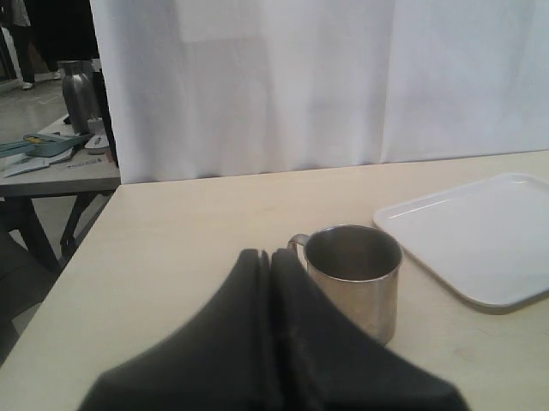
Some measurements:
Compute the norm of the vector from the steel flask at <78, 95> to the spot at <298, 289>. It comes to 96.9 cm.
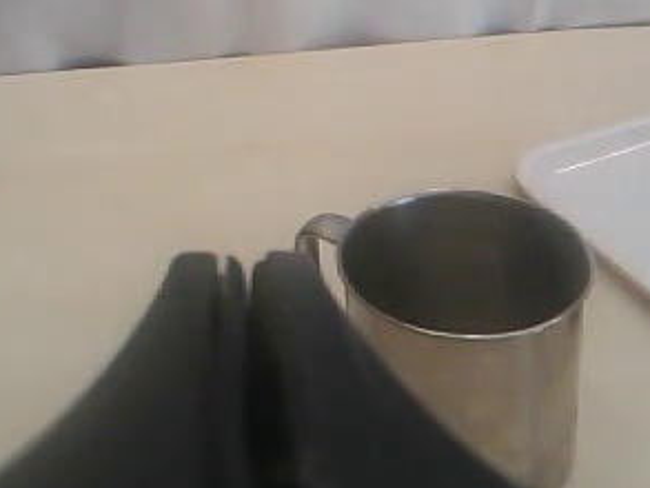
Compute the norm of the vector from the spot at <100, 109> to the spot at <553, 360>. It comes to 36.4 cm.
